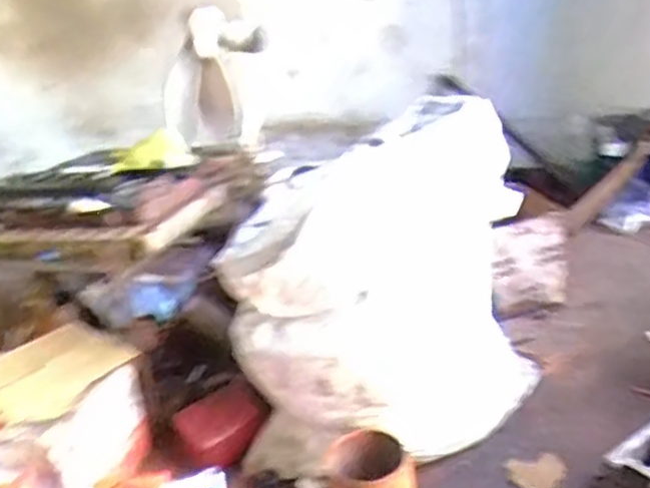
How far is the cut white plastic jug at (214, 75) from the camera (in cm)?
134.9
